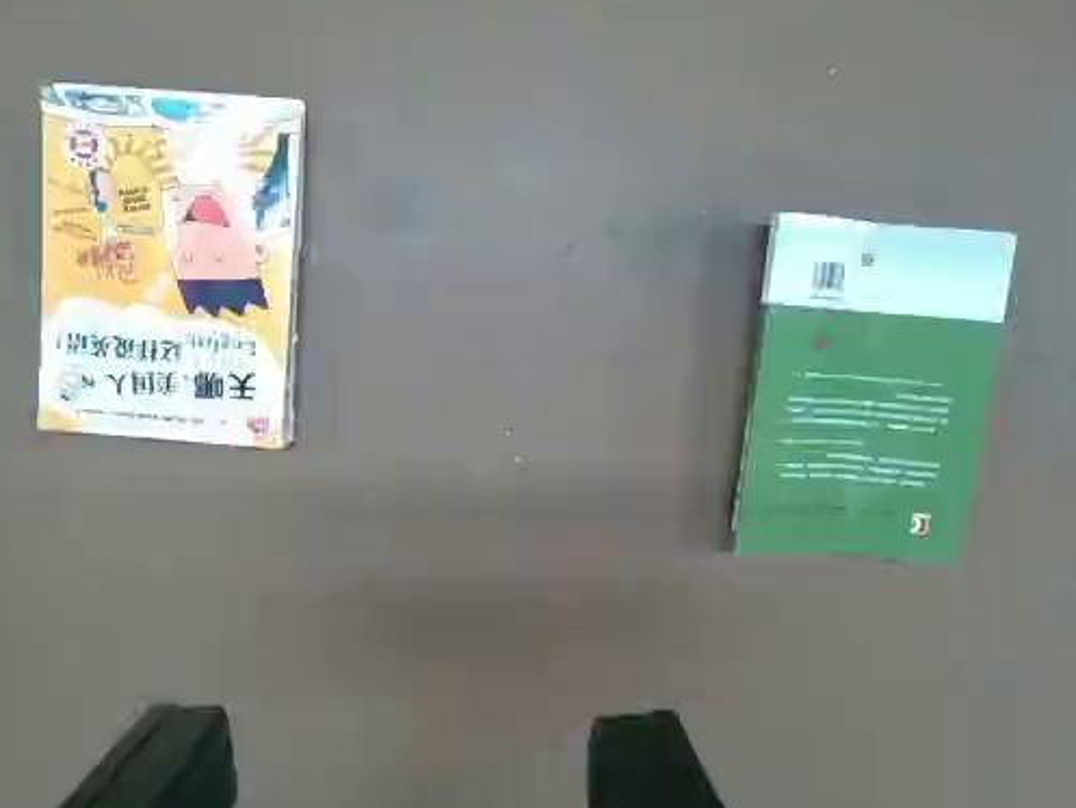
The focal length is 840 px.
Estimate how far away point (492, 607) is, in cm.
64.3
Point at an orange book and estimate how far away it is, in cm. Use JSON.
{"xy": [167, 265], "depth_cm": 57.9}
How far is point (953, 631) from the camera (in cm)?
64.7
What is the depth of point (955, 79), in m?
0.58
